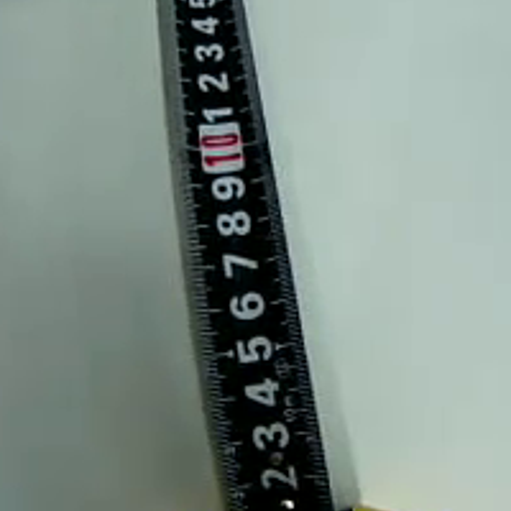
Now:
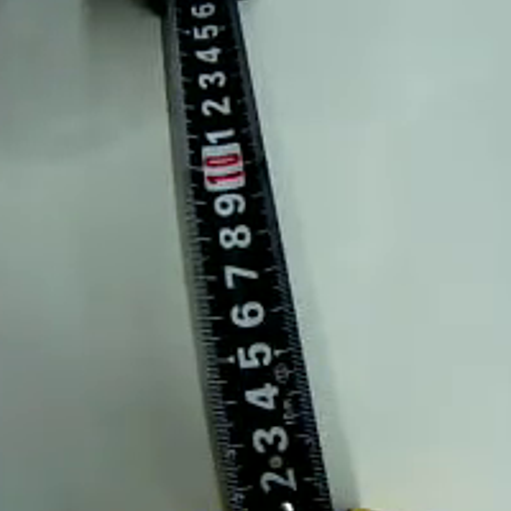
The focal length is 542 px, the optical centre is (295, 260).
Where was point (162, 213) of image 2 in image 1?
[141, 18]
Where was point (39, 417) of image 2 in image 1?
[14, 197]
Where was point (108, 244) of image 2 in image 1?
[92, 45]
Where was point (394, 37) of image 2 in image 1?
out of view
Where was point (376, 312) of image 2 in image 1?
[331, 91]
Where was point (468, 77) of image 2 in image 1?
out of view
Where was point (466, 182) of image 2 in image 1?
out of view
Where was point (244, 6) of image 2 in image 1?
out of view
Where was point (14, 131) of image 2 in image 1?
out of view
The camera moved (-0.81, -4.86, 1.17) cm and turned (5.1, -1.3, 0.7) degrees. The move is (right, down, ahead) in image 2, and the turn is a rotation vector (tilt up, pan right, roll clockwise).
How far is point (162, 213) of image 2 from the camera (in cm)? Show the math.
In image 1: (141, 18)
Lens distortion: too large to triangulate
Depth: about 15.0 cm
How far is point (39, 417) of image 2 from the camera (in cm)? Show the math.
In image 1: (14, 197)
Lens distortion: too large to triangulate
Depth: about 13.4 cm
